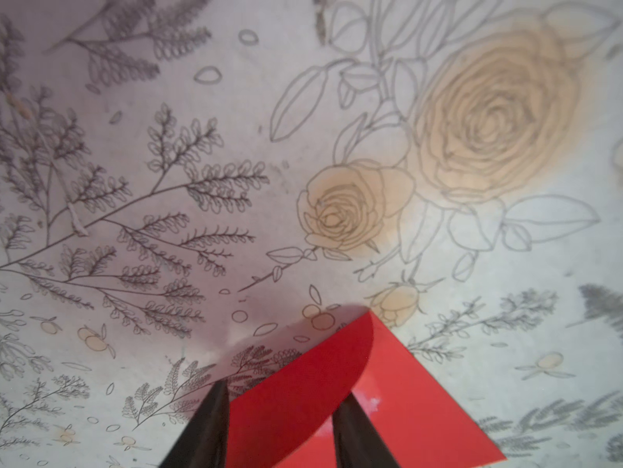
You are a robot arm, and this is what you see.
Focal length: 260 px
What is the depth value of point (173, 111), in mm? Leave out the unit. 69
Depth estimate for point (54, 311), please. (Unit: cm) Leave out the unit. 9.7
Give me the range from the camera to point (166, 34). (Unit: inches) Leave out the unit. 2.4
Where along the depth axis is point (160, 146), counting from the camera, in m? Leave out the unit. 0.072
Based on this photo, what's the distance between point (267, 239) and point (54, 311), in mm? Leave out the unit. 96
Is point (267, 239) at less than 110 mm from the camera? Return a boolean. True
